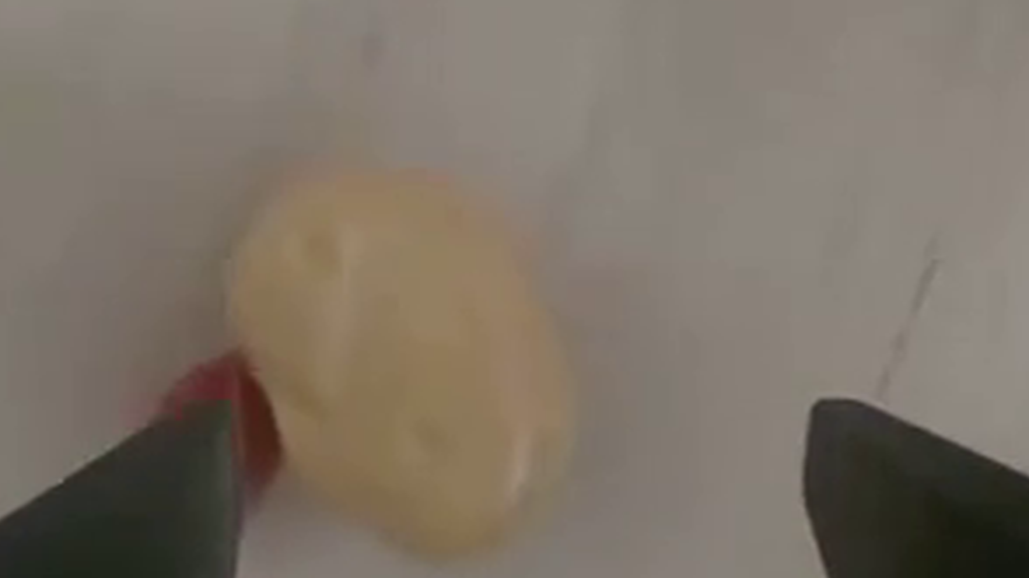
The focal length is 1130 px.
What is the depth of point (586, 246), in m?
0.187
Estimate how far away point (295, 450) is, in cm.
15.7
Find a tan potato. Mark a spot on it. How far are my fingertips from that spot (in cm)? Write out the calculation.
Where the fingertips would meet: at (506, 459), depth ≈ 10.9 cm
Tan potato: at (393, 327), depth ≈ 14.9 cm
Forward = object depth − fingertip depth = 14.9 − 10.9 = 4.0 cm
Right of the fingertips ≈ -1.1 cm
Down from the fingertips ≈ -1.1 cm
Distance = √(forward² + right² + down²) = √(4.0² + (-1.1)² + (-1.1)²) = 4.3 cm
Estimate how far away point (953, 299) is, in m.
0.197
